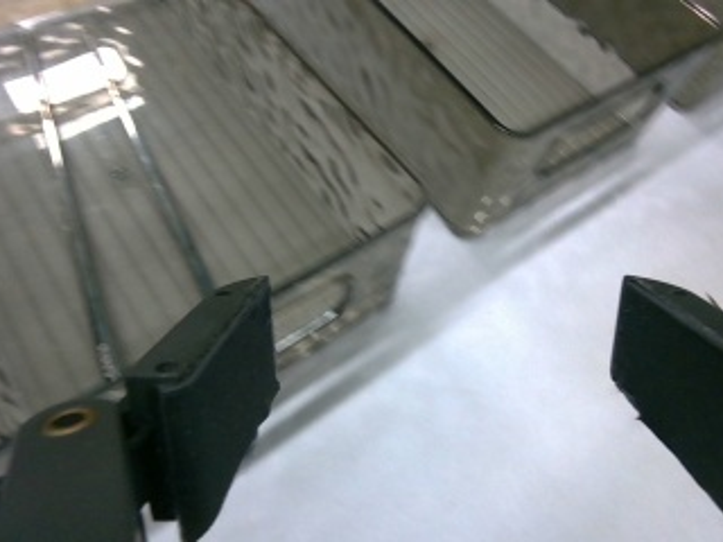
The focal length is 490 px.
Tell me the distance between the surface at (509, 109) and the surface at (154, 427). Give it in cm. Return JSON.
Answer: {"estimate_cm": 28.2}
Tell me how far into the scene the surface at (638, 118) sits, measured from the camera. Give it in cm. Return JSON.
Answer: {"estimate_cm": 25.1}
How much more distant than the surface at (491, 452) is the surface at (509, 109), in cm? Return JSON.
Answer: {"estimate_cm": 9.5}
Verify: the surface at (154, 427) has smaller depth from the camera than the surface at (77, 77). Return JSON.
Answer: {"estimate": true}
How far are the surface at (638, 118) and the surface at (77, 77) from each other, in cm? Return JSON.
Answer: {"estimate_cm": 30.4}
